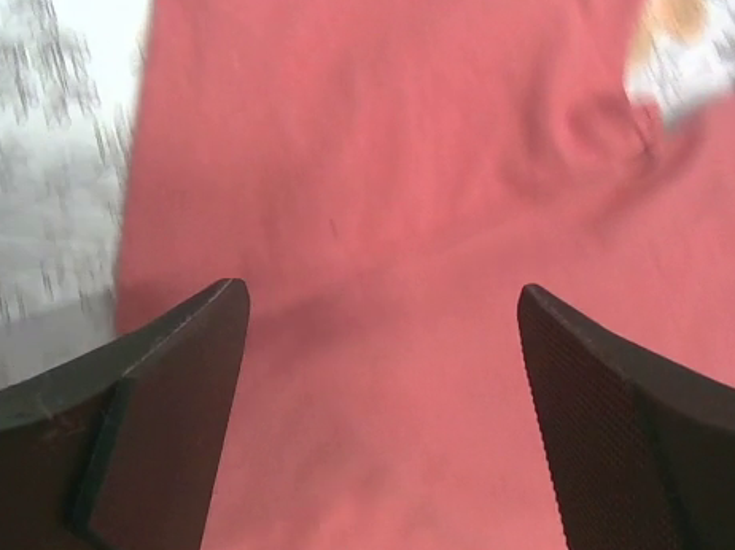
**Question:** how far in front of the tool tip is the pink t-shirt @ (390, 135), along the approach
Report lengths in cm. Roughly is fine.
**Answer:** 8 cm

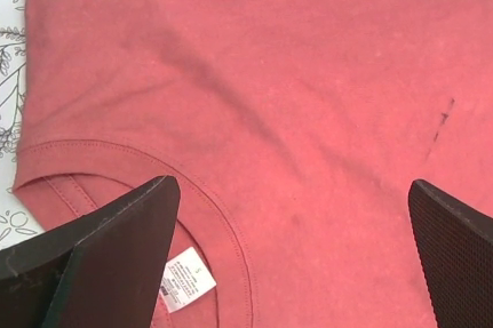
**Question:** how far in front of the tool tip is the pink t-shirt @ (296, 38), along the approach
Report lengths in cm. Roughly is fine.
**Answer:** 15 cm

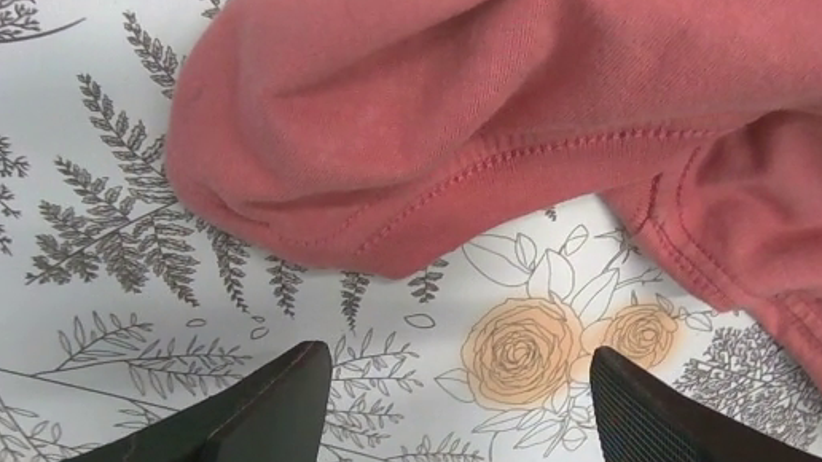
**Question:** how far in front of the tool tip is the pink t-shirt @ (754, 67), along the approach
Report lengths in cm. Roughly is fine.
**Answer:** 2 cm

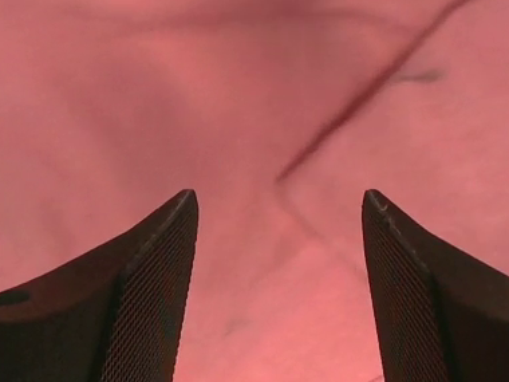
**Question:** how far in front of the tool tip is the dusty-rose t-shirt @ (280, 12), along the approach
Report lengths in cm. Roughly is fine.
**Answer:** 8 cm

